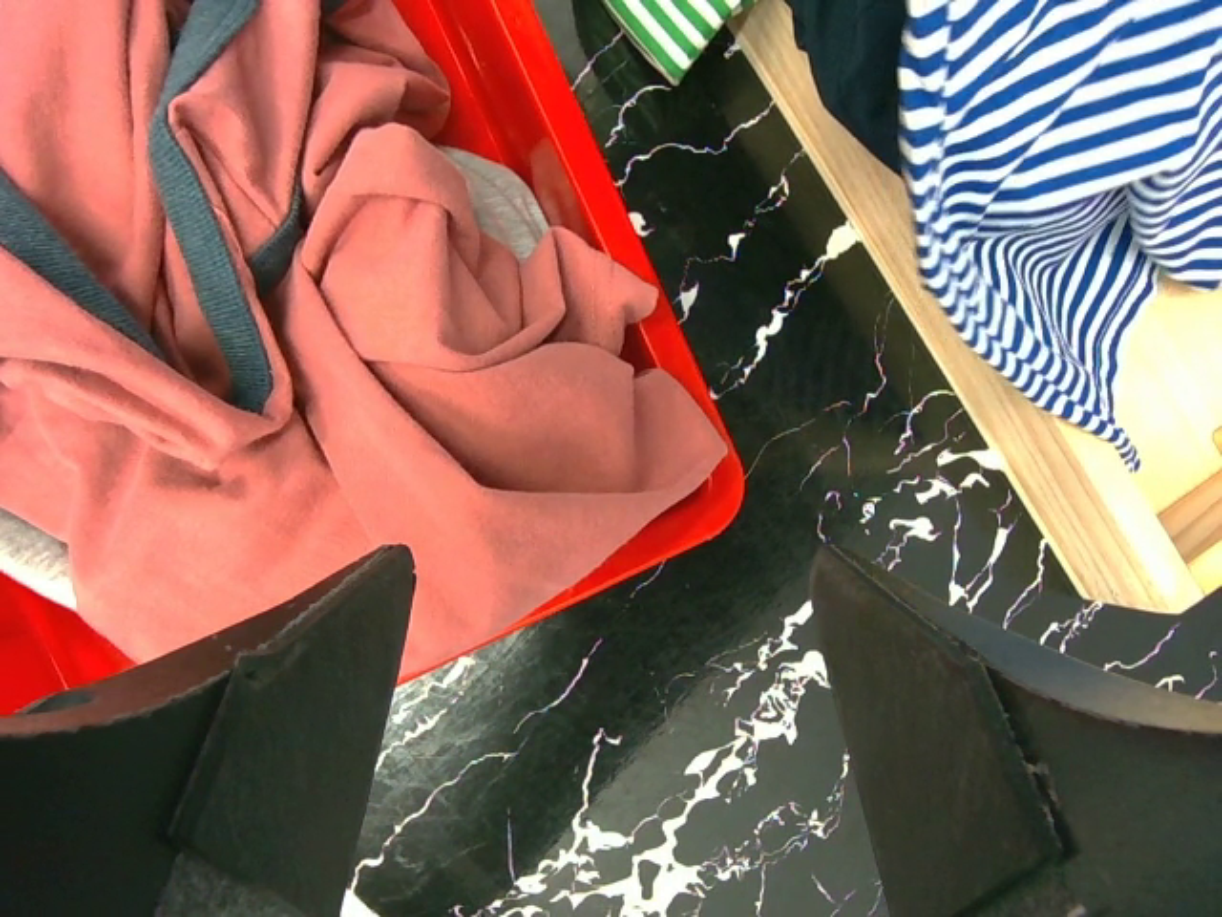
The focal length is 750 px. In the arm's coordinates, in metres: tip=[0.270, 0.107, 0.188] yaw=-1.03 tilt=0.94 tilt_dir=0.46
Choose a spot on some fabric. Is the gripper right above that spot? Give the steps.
Fabric: at (426, 390)
Spot straight below the gripper: (588, 550)
Gap right in the image ≈ -0.044 m
Gap up in the image ≈ 0.044 m
Image right, in the arm's axes = (cos(yaw), sin(yaw)) = (cos(-1.03), sin(-1.03)) = (0.515, -0.857)
Image up, in the arm's axes = (-sin(yaw), cos(yaw)) = (0.857, 0.515)
Move = gap right × image right + gap up × image up = -0.044 × (0.515, -0.857) + 0.044 × (0.857, 0.515) = (0.015, 0.060) m
Target = tip + move = (0.270, 0.107) + (0.015, 0.060) = (0.285, 0.167) m
Length of the move = √(0.015² + 0.060²) = 0.062 m
Lined up (within 0.02 m)? 0.062 ≥ 0.02, so no
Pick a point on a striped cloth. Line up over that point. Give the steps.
Striped cloth: at (669, 33)
Spot straight below the gripper: (588, 550)
Gap right in the image ≈ 0.037 m
Gap up in the image ≈ 0.202 m
Image right, in the arm's axes = (cos(yaw), sin(yaw)) = (cos(-1.03), sin(-1.03)) = (0.515, -0.857)
Image up, in the arm's axes = (-sin(yaw), cos(yaw)) = (0.857, 0.515)
Move = gap right × image right + gap up × image up = 0.037 × (0.515, -0.857) + 0.202 × (0.857, 0.515) = (0.192, 0.072) m
Target = tip + move = (0.270, 0.107) + (0.192, 0.072) = (0.462, 0.179) m
Length of the move = √(0.192² + 0.072²) = 0.205 m
Lined up before moving (within 0.02 m)? 0.205 ≥ 0.02, so no
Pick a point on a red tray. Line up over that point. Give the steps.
Red tray: at (516, 115)
Spot straight below the gripper: (588, 550)
Gap right in the image ≈ -0.023 m
Gap up in the image ≈ 0.162 m
Image right, in the arm's axes = (cos(yaw), sin(yaw)) = (cos(-1.03), sin(-1.03)) = (0.515, -0.857)
Image up, in the arm's axes = (-sin(yaw), cos(yaw)) = (0.857, 0.515)
Move = gap right × image right + gap up × image up = -0.023 × (0.515, -0.857) + 0.162 × (0.857, 0.515) = (0.127, 0.103) m
Target = tip + move = (0.270, 0.107) + (0.127, 0.103) = (0.397, 0.210) m
Length of the move = √(0.127² + 0.103²) = 0.164 m
Lined up before moving (within 0.02 m)? 0.164 ≥ 0.02, so no
